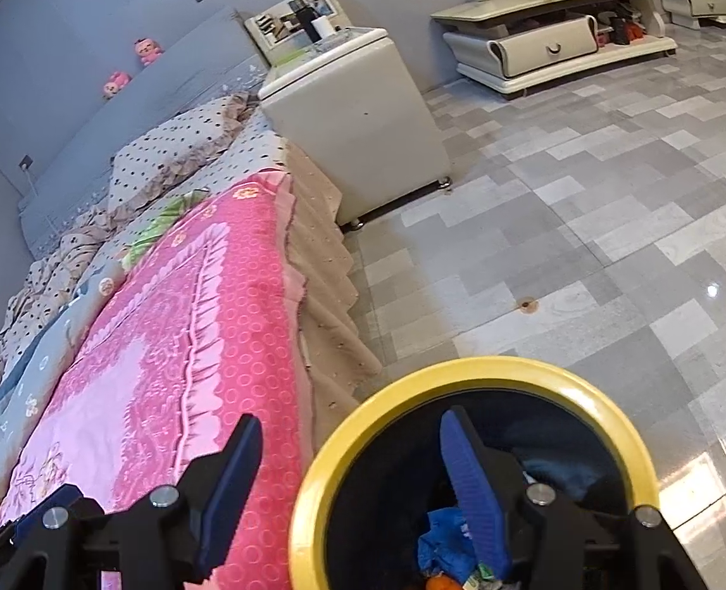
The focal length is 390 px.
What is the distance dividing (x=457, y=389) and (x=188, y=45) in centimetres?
214.4

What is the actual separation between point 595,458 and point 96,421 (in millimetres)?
630

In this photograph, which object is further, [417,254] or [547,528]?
[417,254]

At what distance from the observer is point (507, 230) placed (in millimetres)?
1060

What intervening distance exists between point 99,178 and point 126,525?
2.36 meters

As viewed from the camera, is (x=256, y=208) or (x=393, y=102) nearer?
(x=256, y=208)

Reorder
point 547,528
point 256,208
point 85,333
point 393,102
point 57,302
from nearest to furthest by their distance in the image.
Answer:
point 547,528 < point 256,208 < point 85,333 < point 393,102 < point 57,302

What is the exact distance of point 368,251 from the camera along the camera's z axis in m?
1.29

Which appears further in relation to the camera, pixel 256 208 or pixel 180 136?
pixel 180 136

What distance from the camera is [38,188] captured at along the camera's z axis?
1.86 metres

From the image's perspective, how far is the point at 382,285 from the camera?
1.14m

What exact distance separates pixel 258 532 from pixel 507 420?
22.6 cm

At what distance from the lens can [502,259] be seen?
99.5cm

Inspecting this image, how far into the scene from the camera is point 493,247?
1044 millimetres

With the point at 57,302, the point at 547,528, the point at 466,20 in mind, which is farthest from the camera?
the point at 466,20

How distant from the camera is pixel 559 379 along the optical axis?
0.26m

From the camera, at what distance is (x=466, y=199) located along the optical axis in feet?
4.07

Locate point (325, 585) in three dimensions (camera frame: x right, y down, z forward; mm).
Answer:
(-27, 218, 232)

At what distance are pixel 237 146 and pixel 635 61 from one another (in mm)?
2096

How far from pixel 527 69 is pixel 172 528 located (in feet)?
6.49

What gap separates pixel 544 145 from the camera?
4.140 feet

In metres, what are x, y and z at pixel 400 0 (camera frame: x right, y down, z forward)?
(0.230, -1.696, 1.753)

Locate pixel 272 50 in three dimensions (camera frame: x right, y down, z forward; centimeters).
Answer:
(-44.1, -124.4, 165.2)
